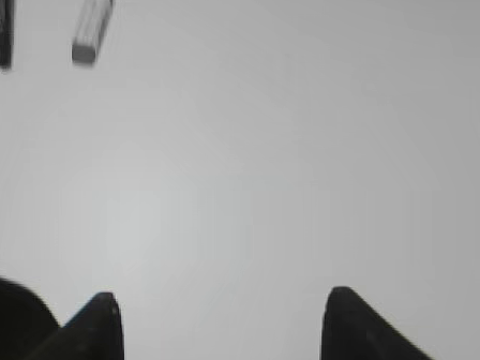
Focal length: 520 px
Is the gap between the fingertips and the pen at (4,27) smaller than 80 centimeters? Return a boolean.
True
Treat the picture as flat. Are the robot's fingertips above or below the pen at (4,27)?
Below
